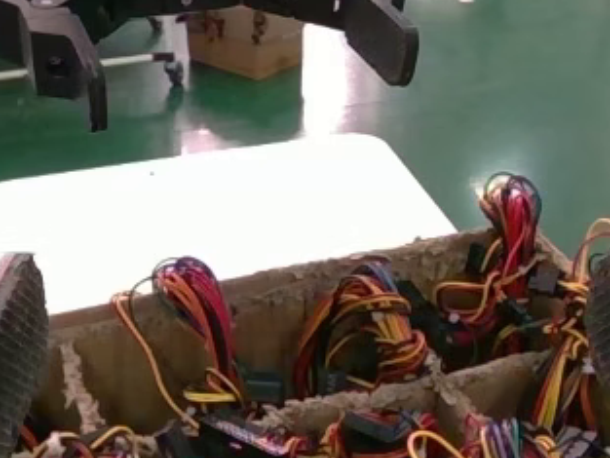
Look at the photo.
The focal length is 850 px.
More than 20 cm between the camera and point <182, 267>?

Yes.

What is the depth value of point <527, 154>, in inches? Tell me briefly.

The depth of point <527, 154> is 103.9 in.

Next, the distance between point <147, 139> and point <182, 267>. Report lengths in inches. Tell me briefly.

Point <182, 267> lies at a distance from point <147, 139> of about 94.1 in.

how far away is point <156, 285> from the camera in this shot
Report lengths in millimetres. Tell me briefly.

Along the camera's viewing axis, point <156, 285> is 480 mm out.

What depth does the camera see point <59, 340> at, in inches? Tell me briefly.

Point <59, 340> lies at roughly 18.5 in from the camera.

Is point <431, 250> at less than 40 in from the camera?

Yes.

